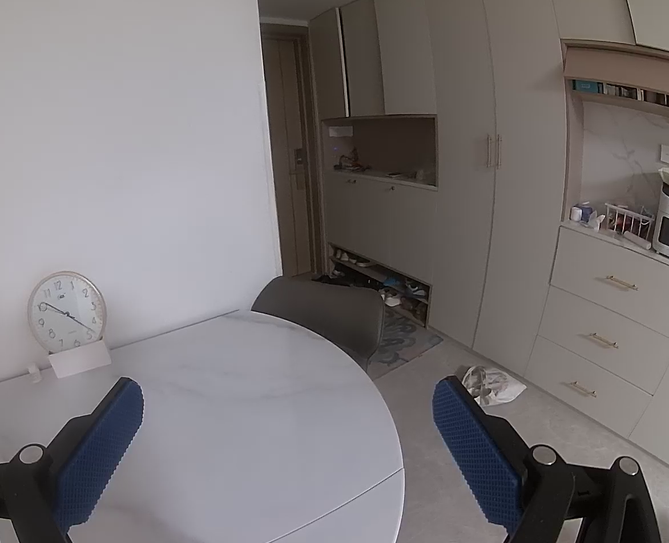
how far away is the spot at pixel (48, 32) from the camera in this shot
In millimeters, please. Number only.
533
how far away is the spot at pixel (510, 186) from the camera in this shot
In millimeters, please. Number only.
1581
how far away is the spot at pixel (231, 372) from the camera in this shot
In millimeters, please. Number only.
858
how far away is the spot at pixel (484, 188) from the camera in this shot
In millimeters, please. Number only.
1715
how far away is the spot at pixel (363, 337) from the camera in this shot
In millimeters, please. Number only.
1010
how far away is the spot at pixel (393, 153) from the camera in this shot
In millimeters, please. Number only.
2425
